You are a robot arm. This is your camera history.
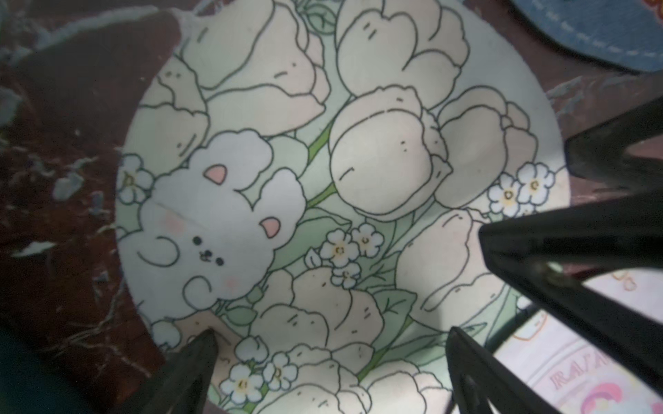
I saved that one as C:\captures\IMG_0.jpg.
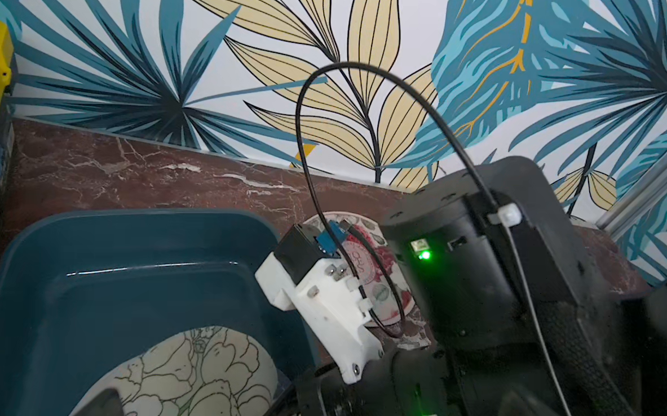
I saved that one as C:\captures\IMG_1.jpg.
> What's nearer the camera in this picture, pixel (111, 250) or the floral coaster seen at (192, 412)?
floral coaster seen at (192, 412)
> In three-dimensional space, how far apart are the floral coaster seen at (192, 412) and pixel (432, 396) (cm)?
23.2
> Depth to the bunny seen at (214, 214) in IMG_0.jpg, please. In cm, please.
9.0
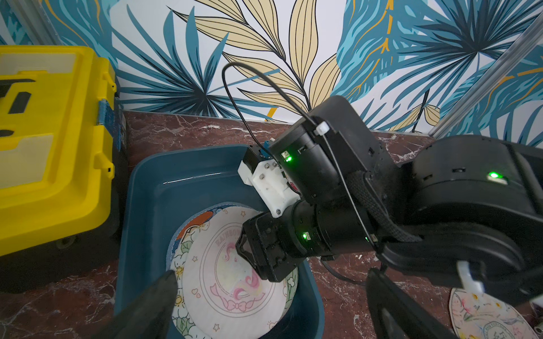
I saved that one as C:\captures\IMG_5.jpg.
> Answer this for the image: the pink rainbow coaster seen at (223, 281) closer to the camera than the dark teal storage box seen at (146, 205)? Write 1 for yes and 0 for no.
1
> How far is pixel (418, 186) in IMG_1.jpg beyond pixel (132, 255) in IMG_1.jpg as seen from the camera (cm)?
33.0
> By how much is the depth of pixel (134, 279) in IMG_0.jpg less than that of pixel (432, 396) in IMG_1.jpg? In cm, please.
9.5
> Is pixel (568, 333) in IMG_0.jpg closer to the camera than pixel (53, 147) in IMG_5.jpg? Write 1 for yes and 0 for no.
1
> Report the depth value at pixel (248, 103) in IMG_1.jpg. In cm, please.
56.8
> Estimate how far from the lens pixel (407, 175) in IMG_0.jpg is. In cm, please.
9.1
